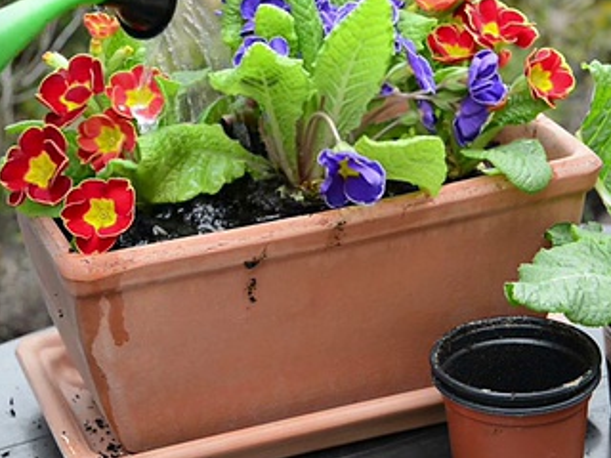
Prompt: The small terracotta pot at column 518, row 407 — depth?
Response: approximately 1.22 m

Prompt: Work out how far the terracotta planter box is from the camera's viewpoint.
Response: approximately 1.30 m

